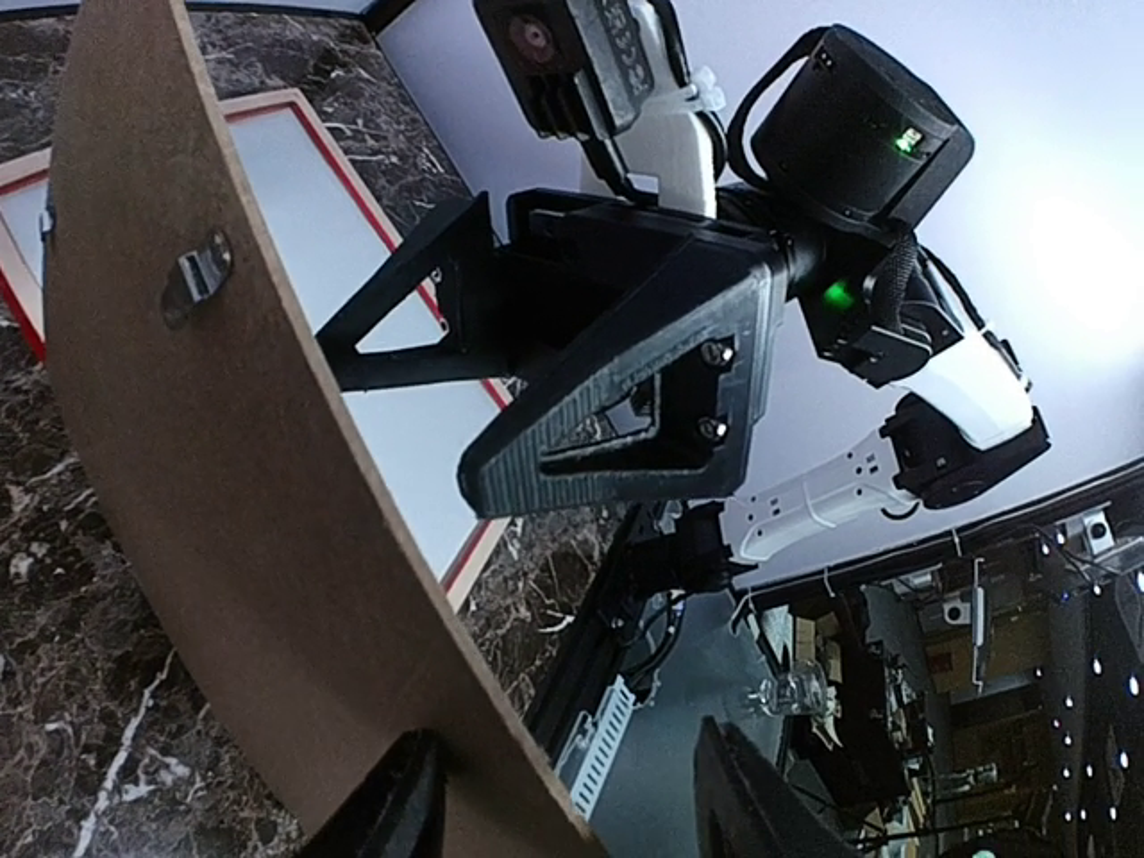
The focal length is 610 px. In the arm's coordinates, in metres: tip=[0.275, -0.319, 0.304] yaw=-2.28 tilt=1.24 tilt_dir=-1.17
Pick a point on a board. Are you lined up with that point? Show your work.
Board: at (288, 581)
Spot straight below the gripper: (128, 728)
Gap right in the picture ≈ -0.037 m, ignoring height (the point only appears right of the landing spot because of the viewpoint)
Gap up in the picture ≈ 0.028 m
Picture right, in the arm's axes = (cos(yaw), sin(yaw)) = (cos(-2.28), sin(-2.28)) = (-0.651, -0.759)
Picture up, in the arm's axes = (-sin(yaw), cos(yaw)) = (0.759, -0.651)
Move = gap right · picture right + gap up · picture up = -0.037 · (-0.651, -0.759) + 0.028 · (0.759, -0.651) = (0.045, 0.010) m
Target = tip + move = (0.275, -0.319) + (0.045, 0.010) = (0.320, -0.309) m
Length of the move = √(0.045² + 0.010²) = 0.046 m
Lined up (within 0.02 m)? 0.046 ≥ 0.02, so no
